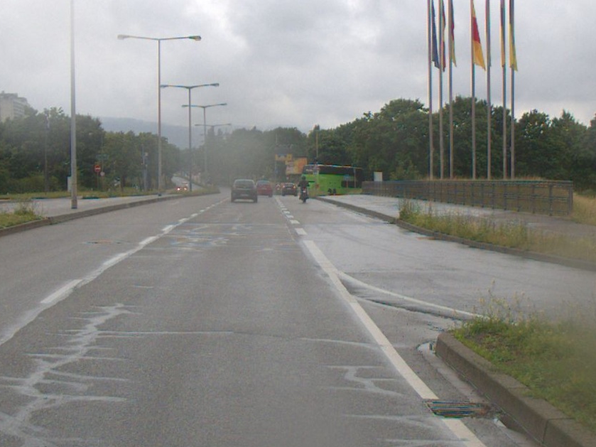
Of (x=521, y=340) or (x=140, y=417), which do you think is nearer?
(x=140, y=417)

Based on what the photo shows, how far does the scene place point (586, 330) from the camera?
9.36 meters

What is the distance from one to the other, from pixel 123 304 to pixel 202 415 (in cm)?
616

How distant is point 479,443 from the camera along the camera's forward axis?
6769 mm

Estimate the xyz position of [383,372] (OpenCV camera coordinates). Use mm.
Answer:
(671, 1115, 9152)

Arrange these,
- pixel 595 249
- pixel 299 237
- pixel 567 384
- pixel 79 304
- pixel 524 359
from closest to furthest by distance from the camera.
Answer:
pixel 567 384
pixel 524 359
pixel 79 304
pixel 595 249
pixel 299 237

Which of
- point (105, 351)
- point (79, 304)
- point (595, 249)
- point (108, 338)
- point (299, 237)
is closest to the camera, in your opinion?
point (105, 351)

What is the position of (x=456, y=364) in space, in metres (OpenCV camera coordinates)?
(1.29, 1.09, 9.46)

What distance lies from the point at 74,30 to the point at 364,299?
29840 mm

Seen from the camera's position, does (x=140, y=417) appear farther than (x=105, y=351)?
No

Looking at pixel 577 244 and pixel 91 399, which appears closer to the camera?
pixel 91 399

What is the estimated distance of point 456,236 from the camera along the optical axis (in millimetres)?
28847

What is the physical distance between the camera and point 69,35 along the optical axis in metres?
41.5

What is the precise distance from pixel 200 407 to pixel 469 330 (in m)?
3.82

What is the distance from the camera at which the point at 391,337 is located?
35.7 ft

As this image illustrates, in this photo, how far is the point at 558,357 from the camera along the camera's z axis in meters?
8.87

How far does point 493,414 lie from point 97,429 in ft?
8.36

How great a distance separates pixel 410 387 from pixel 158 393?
6.18 ft

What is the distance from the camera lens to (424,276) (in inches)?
695

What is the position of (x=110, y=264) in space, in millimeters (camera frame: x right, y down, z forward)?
(-3065, 628, 18650)

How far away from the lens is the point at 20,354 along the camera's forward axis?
9360 millimetres

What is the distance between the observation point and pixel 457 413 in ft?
25.2

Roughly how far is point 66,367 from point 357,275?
925 cm
